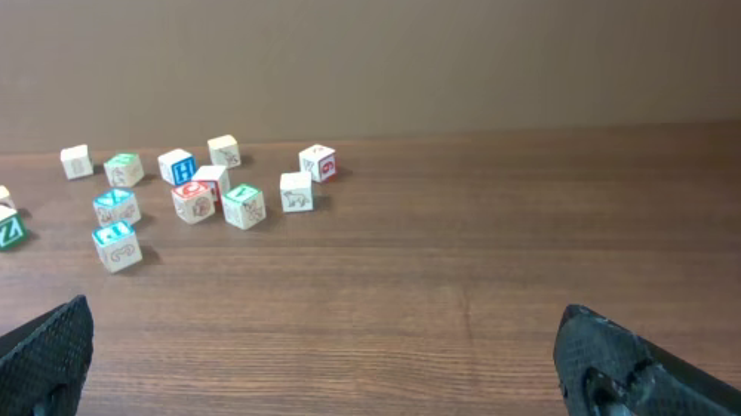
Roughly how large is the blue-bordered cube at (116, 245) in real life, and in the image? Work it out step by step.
Real size: about 3.9 cm
Opposite edges: (109, 225), (124, 266)
Apparent size = sqrt((124 - 109)^2 + (266 - 225)^2) = 44 px
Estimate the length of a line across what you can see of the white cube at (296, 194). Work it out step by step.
Real size: about 3.7 cm
Opposite edges: (295, 174), (298, 211)
Apparent size = sqrt((298 - 295)^2 + (211 - 174)^2) = 37 px
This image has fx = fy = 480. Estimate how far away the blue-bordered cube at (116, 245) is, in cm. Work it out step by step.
Distance from the camera = focal length * real size / apparent size = 480 * 3.9 / 44 = 42.5 cm
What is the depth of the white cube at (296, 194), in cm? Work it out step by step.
Distance from the camera = focal length * real size / apparent size = 480 * 3.7 / 37 = 48.0 cm
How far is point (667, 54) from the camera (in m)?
0.556
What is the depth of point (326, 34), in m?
0.577
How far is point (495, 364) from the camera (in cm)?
29.9
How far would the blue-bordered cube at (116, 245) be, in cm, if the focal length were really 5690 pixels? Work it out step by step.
Distance from the camera = focal length * real size / apparent size = 5690 * 3.9 / 44 = 504.3 cm
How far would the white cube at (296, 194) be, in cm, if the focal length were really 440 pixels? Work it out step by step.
Distance from the camera = focal length * real size / apparent size = 440 * 3.7 / 37 = 44.0 cm
